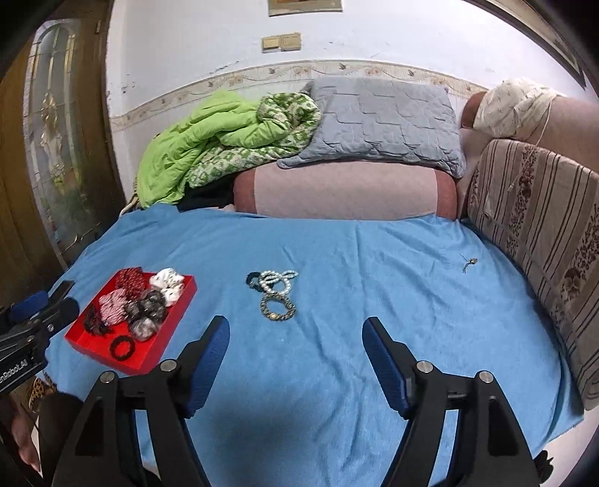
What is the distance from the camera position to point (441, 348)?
0.952ft

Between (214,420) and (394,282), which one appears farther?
(394,282)

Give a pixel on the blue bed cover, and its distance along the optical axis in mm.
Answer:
[374,281], 448 mm

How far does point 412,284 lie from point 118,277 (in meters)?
0.650

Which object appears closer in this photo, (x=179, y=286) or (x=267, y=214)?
(x=179, y=286)

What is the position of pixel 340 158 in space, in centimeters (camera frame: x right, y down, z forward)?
(14.8, -33.0, 70.2)

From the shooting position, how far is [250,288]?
0.455 m

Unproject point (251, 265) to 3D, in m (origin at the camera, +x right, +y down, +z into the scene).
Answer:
(-0.101, 0.015, 0.523)

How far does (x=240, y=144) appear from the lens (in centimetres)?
72.5

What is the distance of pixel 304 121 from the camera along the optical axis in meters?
0.657

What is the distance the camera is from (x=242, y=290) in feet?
1.473

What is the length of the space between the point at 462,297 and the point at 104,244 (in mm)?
1051

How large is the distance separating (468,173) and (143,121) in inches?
61.88

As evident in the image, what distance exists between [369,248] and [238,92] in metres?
0.881

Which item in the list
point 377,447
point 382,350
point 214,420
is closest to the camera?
point 382,350

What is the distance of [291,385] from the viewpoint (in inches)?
10.81

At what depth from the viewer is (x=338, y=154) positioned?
67.7 cm

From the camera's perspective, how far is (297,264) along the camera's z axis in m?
0.514
